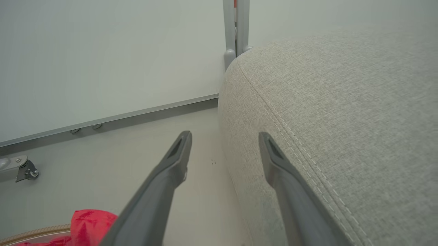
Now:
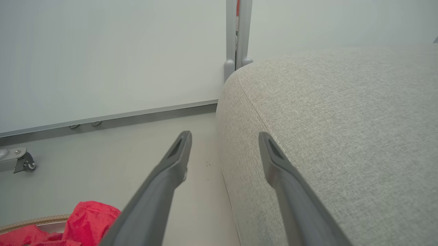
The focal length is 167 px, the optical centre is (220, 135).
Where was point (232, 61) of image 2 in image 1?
[232, 51]
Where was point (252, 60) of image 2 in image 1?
[253, 47]
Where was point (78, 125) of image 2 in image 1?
[79, 129]
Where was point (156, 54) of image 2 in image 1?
[151, 49]
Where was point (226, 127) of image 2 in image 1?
[229, 121]
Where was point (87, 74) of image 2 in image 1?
[81, 75]
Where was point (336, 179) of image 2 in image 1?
[374, 177]
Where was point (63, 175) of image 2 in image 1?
[66, 181]
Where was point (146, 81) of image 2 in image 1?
[143, 78]
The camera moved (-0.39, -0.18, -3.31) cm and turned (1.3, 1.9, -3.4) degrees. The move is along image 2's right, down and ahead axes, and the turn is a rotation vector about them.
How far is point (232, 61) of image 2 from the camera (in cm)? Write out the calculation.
Same point in image 1: (232, 51)
Lens distortion: small
With the camera's turn undone = (232, 51) rotated by (-1.3, -1.9, 3.4) degrees = (231, 57)
Disparity in y = 57 - 61 = -4 px, too small to triangulate
Depth ≈ 59.6 cm
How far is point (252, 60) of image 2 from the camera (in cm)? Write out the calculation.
Same point in image 1: (253, 47)
Lens distortion: small
With the camera's turn undone = (253, 47) rotated by (-1.3, -1.9, 3.4) degrees = (252, 54)
Disparity in y = 54 - 60 = -6 px, too small to triangulate
Depth ≈ 61.0 cm
